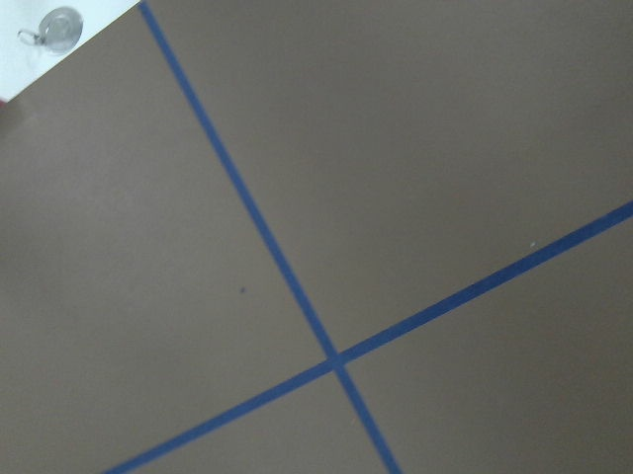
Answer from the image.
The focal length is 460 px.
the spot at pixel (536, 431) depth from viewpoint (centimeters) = 33.1
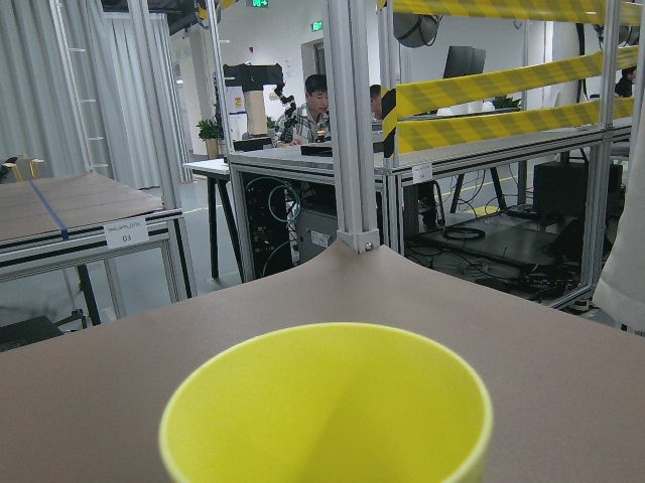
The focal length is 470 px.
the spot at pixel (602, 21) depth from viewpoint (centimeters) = 181.6
